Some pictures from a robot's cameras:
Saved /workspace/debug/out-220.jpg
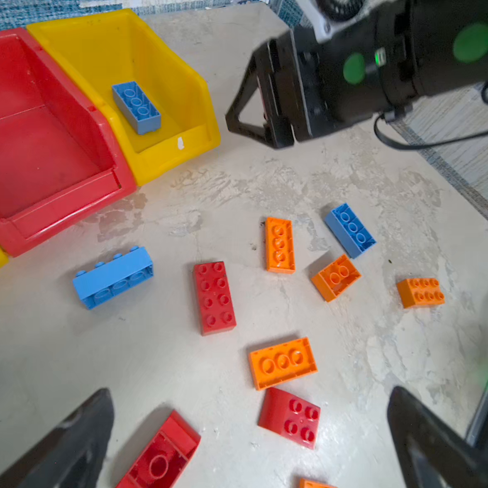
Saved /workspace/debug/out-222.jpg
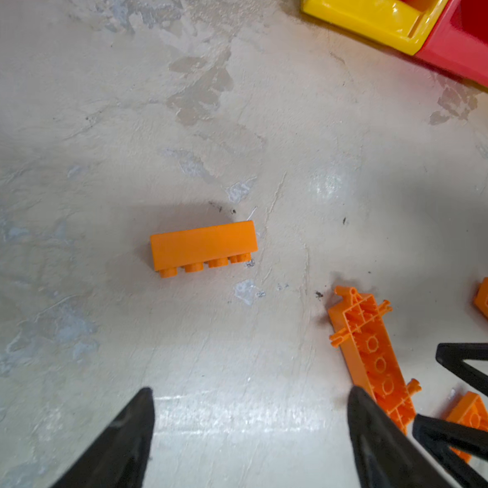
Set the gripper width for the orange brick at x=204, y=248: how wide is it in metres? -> About 0.022 metres.
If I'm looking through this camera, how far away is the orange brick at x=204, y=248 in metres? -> About 0.164 metres.
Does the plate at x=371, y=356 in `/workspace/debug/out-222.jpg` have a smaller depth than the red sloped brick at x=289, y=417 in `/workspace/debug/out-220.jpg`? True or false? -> True.
